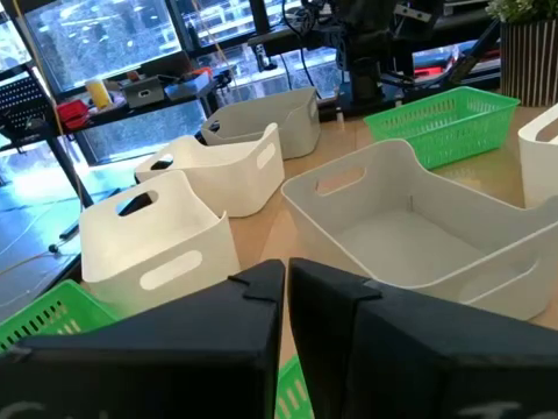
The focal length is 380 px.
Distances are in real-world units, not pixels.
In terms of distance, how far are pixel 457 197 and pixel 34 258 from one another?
10.265 ft

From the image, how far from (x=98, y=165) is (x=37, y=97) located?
76.49 inches

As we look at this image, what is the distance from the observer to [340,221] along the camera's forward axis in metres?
0.423

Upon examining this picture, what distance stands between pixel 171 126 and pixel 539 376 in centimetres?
380.9

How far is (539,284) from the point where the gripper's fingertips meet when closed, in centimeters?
23.9

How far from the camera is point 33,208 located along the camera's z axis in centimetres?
375.6

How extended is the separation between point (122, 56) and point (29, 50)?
889mm

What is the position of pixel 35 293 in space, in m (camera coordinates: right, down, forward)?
(-1.547, 0.536, 2.262)

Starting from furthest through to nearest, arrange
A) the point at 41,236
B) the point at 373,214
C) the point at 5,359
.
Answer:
the point at 41,236
the point at 373,214
the point at 5,359

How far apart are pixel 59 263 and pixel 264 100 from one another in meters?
2.411

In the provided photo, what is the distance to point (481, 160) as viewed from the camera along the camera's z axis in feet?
1.641

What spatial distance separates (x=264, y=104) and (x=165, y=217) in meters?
0.359

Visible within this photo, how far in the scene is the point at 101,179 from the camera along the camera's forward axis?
3836 mm

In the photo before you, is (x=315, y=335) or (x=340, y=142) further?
(x=340, y=142)

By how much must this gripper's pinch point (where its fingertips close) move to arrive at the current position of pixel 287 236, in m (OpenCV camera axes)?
(0.008, 0.013, 0.344)

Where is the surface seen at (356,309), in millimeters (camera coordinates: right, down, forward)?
(13, 17, 65)

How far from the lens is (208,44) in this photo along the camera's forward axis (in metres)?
3.228

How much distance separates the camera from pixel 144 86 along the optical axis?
217.8cm

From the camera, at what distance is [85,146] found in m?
3.862

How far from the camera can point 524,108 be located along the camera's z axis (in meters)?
0.610

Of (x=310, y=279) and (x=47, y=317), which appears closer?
(x=310, y=279)

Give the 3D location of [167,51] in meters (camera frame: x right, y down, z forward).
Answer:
(-0.963, -1.364, 3.192)

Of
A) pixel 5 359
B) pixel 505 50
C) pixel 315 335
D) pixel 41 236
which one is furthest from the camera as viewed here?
pixel 41 236

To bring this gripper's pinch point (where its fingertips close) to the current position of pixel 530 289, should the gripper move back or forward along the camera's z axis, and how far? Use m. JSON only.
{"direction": "forward", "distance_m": 0.156}

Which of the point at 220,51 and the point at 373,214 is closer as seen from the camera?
the point at 373,214

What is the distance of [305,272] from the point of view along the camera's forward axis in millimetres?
91

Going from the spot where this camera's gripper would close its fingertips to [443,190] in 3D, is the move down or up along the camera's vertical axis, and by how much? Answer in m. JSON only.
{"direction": "up", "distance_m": 0.038}
